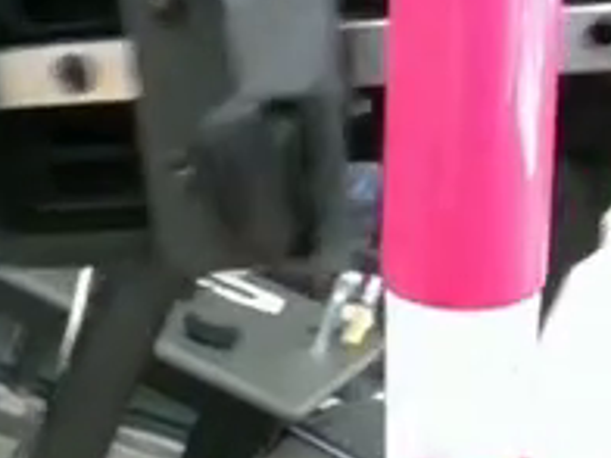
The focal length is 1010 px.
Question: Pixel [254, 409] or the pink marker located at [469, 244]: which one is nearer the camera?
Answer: It looks like the pink marker located at [469, 244] is nearer.

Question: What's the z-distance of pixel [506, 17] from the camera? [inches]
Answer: Close to 2.7 inches.

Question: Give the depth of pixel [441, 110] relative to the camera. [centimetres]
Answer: Estimated at 6.9 centimetres.

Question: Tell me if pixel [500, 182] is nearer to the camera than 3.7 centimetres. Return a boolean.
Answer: False

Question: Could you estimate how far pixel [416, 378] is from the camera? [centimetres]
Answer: Estimated at 7.3 centimetres.

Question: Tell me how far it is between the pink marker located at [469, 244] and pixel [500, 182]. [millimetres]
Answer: My estimate is 5 millimetres.

